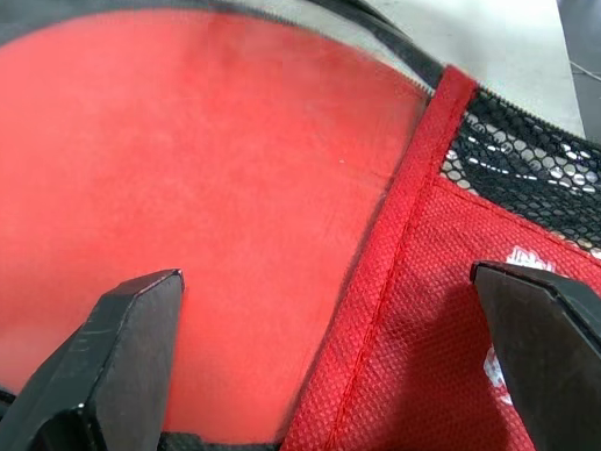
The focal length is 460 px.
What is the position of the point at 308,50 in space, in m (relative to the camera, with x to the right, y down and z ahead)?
(0.003, -0.058, 0.152)

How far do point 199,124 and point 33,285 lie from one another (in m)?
0.061

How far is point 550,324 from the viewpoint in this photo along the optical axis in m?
0.077

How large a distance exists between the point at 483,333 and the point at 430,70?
3.66 inches

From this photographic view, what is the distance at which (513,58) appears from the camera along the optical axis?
194 mm

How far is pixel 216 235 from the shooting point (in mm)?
113

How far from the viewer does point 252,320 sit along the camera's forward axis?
102mm

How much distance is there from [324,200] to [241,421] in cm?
5.8

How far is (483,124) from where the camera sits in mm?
136

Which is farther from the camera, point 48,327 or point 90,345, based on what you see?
point 48,327

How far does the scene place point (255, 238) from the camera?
0.114m

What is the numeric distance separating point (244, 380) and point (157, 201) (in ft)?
0.166

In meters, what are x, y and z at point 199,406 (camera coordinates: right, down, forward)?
(-0.020, 0.037, 0.091)

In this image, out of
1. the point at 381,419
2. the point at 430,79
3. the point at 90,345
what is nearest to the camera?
the point at 90,345

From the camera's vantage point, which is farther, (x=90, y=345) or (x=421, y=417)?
(x=421, y=417)

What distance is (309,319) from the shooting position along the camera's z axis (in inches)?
4.08

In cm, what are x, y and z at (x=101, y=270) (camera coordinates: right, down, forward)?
(-4.6, 1.0, 10.4)

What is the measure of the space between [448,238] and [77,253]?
9.1cm

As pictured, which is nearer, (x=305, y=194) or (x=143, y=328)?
(x=143, y=328)

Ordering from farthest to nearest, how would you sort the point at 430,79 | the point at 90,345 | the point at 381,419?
the point at 430,79, the point at 381,419, the point at 90,345

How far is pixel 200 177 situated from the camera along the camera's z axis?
0.121 metres

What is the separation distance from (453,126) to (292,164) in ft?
0.162

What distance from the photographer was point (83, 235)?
109 mm
